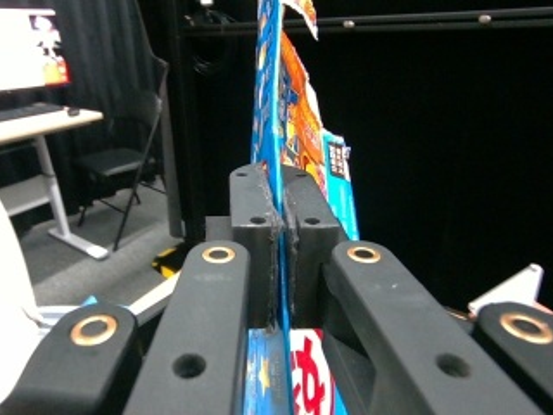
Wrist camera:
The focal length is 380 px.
**What depth does the camera see the folding chair at (127, 163) at?**
6.5 feet

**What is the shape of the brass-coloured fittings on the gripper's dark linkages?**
Circular, like rings

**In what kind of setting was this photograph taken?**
It was taken indoors, in a room with dark curtains and a grey floor.

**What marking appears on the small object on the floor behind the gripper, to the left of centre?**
Black and yellow hazard-style stripes

**Tell me whether pixel (213, 101) is closer to the camera than pixel (118, 80).**
yep

**Need the farther of pixel (381, 30) and pixel (114, 38) from the camera.**
pixel (114, 38)

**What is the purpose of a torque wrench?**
A torque wrench is used to tighten a fastener to a specified torque.

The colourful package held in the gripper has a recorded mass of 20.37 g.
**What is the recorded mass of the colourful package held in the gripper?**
20.37 g

